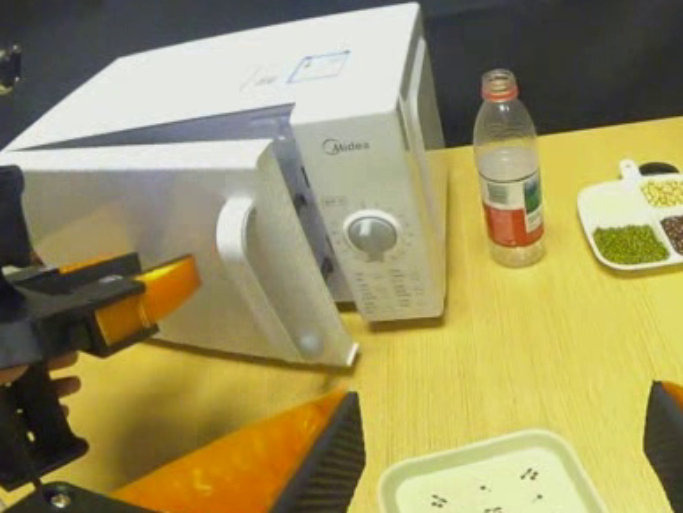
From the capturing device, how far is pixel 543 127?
0.73 meters

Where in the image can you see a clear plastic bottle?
(509, 171)

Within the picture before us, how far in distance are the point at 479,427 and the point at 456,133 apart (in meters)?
0.49

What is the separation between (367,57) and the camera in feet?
1.47

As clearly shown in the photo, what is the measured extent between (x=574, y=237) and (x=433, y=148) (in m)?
0.18

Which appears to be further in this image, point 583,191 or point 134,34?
point 134,34

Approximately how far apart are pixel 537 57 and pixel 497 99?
303 millimetres

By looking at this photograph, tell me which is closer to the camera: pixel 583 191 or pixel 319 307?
pixel 319 307

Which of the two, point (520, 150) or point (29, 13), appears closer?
point (520, 150)

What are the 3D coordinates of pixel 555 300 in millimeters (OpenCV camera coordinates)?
(192, 50, 488)

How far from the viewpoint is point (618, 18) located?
0.61 metres

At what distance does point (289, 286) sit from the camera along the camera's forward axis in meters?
0.41

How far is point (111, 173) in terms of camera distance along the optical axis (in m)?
0.40

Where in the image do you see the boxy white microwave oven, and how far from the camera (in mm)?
(354, 103), 379 mm

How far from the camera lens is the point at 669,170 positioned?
0.56m

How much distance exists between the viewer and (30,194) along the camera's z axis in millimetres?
462

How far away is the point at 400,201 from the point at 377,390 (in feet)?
0.60

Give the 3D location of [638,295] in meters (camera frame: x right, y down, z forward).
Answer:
(0.263, 0.048, 0.457)

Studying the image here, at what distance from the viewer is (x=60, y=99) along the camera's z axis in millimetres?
791
